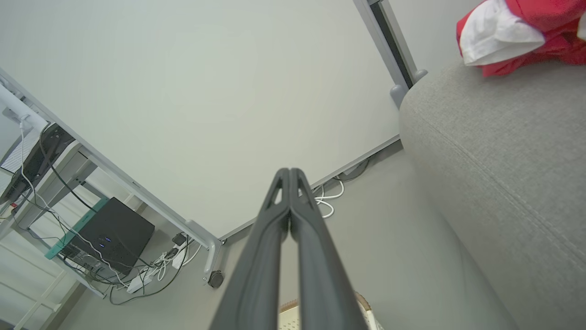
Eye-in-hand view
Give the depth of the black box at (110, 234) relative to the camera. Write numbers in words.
One hundred seventy-one centimetres.
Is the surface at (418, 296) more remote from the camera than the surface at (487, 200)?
Yep.
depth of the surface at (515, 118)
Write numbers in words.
Twenty-three centimetres.
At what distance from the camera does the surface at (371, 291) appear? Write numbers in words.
Fifty-five centimetres.
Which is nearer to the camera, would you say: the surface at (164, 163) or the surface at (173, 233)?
The surface at (164, 163).
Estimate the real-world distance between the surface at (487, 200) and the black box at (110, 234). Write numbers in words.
Two hundred twenty-five centimetres.
